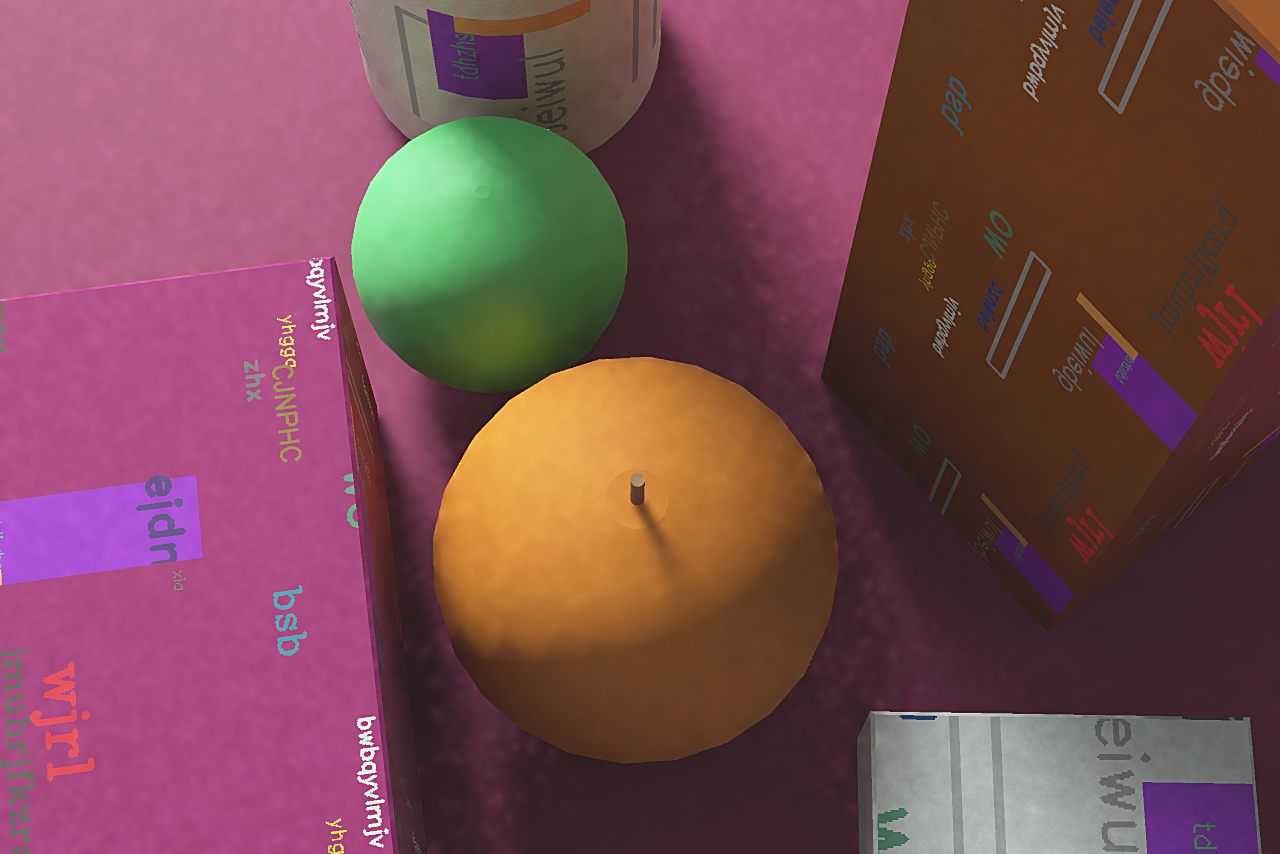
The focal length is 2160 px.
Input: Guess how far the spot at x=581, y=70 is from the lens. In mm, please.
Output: 451
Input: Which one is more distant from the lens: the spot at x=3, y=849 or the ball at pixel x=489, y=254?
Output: ball at pixel x=489, y=254
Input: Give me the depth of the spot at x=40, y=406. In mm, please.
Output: 381
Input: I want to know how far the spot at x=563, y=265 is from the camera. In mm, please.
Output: 422
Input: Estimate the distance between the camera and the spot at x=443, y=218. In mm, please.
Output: 418
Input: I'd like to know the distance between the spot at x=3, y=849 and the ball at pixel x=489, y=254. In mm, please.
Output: 142
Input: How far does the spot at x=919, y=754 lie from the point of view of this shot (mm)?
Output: 411
